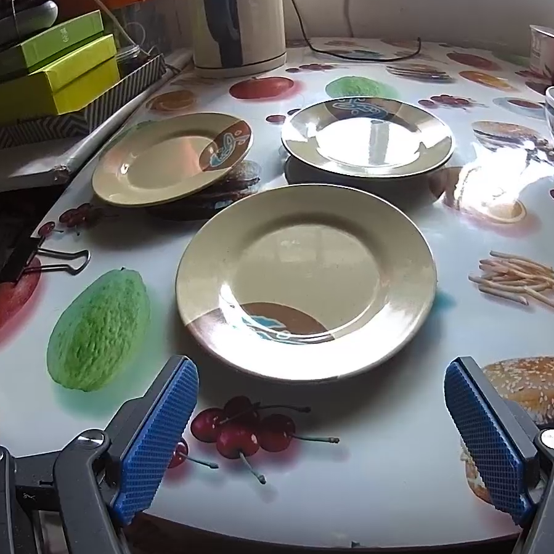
* **the plate at [305, 283]_width:** 0.147 m
* **viewer distance to the plate at [305, 283]:** 0.218 m
* **the kettle z-depth:** 0.450 m
